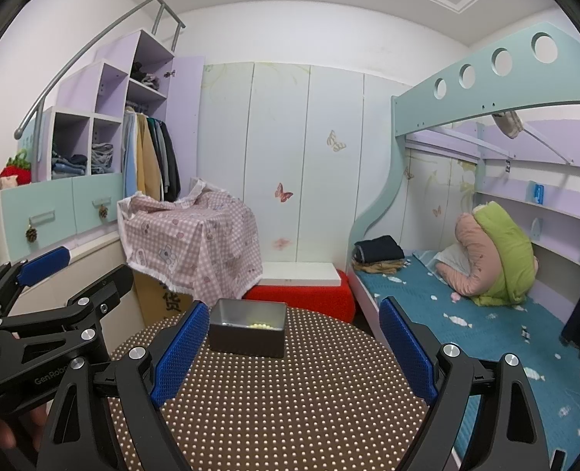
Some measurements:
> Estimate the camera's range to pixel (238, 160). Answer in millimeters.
1572
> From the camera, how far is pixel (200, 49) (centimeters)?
131.9
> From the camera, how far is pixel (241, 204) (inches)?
57.0
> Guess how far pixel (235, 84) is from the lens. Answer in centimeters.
142.5
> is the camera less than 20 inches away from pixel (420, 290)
No
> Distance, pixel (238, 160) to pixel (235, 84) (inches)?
22.7
